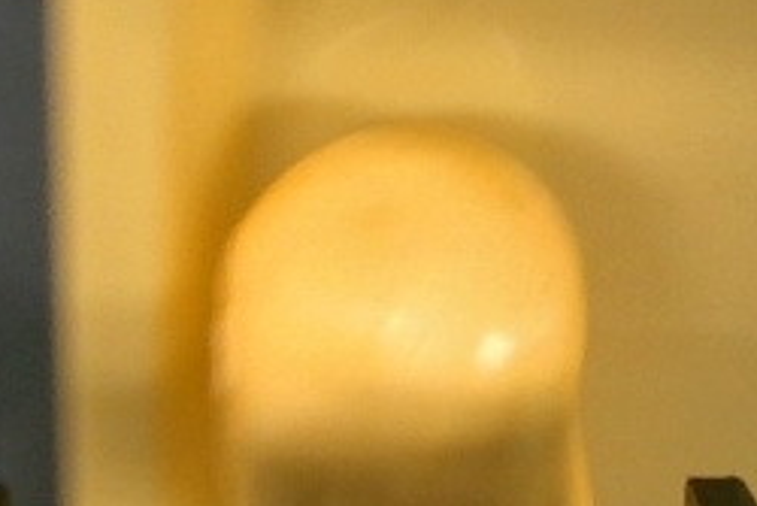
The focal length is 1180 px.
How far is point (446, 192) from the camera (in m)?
0.167
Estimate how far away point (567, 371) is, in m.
0.171
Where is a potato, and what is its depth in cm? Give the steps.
Pixel: (395, 340)
Endpoints: (217, 408), (581, 397)
Span in pixels = sqrt((581 - 217)^2 + (408 - 397)^2) = 364 px
Real span: about 5.4 cm
Depth = focal length * real span / span in pixels = 1180 * 5.4 / 364 = 17.5 cm
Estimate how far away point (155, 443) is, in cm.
19.2
